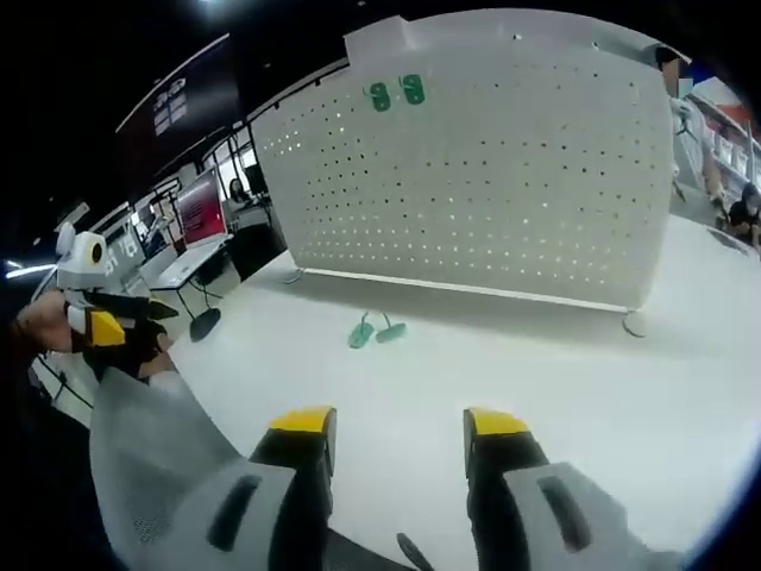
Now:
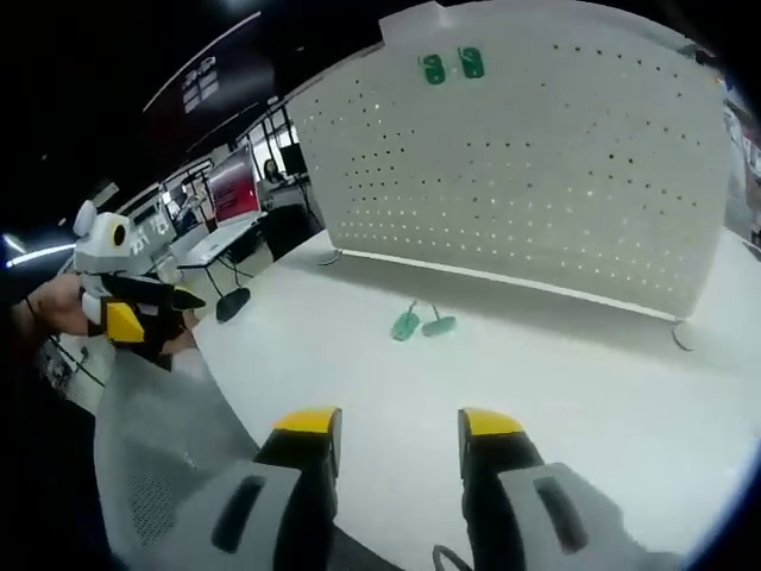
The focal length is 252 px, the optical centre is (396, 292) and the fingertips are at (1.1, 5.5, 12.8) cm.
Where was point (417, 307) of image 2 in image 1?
[369, 317]
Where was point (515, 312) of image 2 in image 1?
[463, 316]
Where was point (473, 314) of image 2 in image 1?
[422, 320]
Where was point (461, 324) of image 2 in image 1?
[411, 330]
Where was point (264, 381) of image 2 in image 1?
[239, 393]
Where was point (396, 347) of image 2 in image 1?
[353, 355]
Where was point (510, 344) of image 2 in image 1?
[457, 345]
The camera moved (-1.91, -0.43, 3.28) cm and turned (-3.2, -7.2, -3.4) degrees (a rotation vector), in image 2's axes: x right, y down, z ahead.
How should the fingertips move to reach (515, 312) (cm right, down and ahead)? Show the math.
In image 1: (463, 316)
Lens distortion: too large to triangulate
Depth: about 31.0 cm
Right of the camera: about 16.0 cm
Down from the camera: about 2.7 cm
Offset = (right, down, depth) - fingertips = (16.0, 2.7, 31.0) - (1.1, 5.5, 12.8) = (14.9, -2.8, 18.2) cm
If I closed now, would that point be between the fingertips? no
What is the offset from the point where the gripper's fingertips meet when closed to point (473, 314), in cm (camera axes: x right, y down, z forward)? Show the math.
In image 1: (422, 320)
Lens distortion: too large to triangulate
Depth: about 32.5 cm
Right of the camera: about 10.4 cm
Down from the camera: about 3.0 cm
Offset = (right, down, depth) - fingertips = (10.4, 3.0, 32.5) - (1.1, 5.5, 12.8) = (9.3, -2.5, 19.7) cm
If I closed now, would that point be between the fingertips? no
